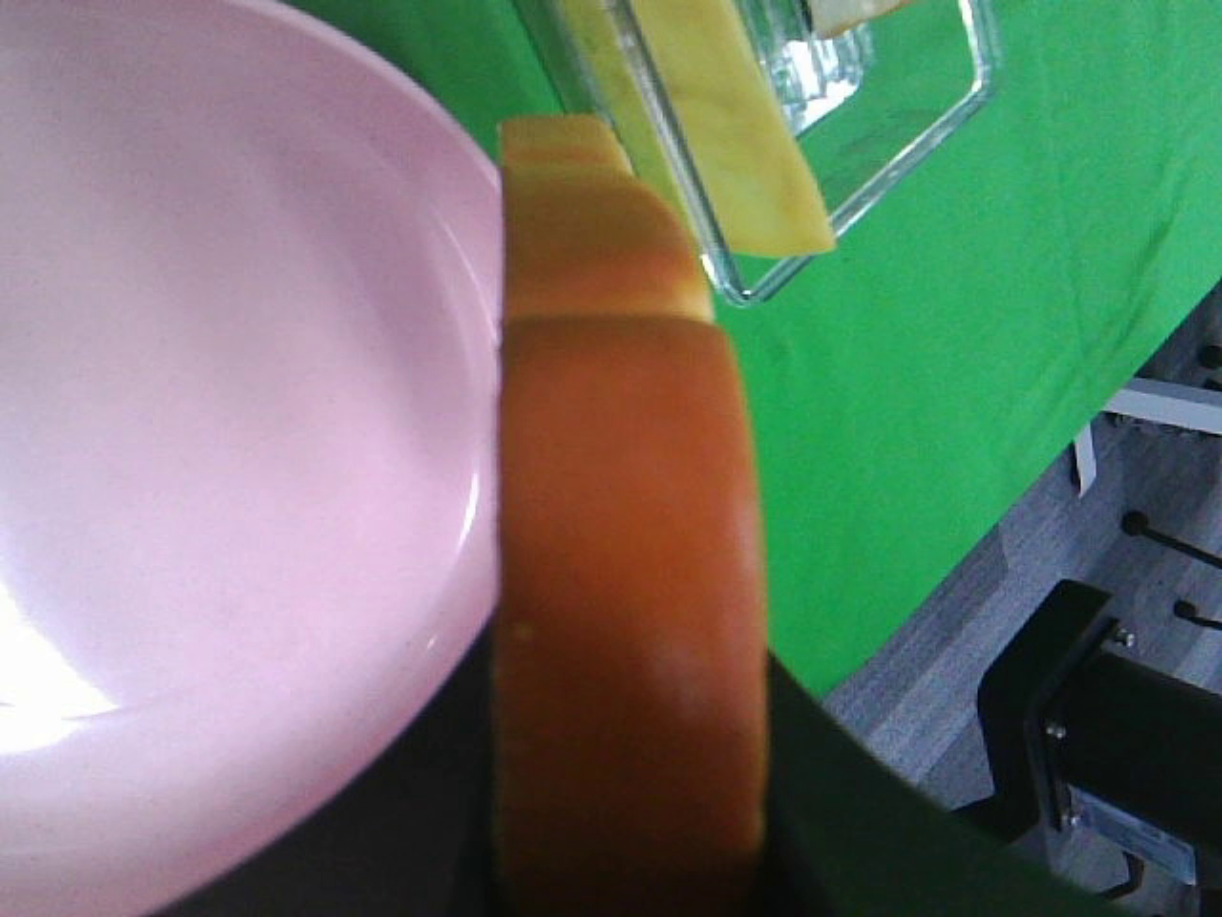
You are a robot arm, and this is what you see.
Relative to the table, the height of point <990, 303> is 0 cm.
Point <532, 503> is 18 cm above the table.
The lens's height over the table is 23 cm.
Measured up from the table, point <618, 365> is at 18 cm.
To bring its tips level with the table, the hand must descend 14 cm.
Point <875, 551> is 0 cm above the table.
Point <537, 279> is 17 cm above the table.
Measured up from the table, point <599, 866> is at 19 cm.
